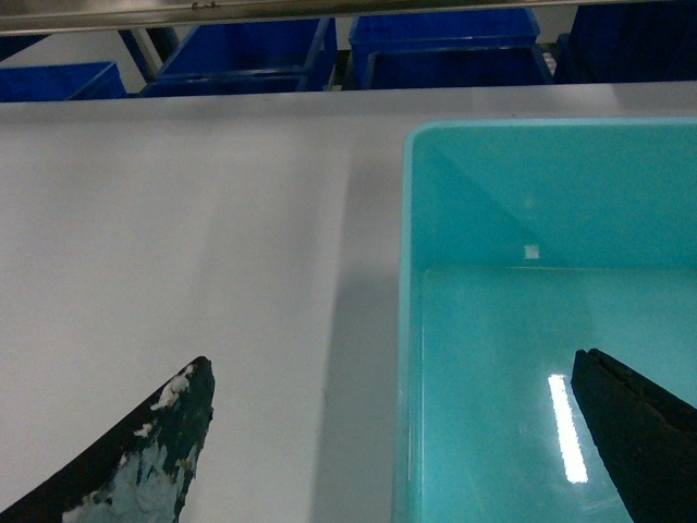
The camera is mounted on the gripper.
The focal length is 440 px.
Q1. distance camera the white table at pixel x=164, y=218
A1. 12.2 inches

Q2. How far from the camera would you say the point at x=452, y=312 is?
A2. 9.4 inches

Q3. How far does the point at x=511, y=140 lie from the point of view of this shot?
A3. 7.1 inches

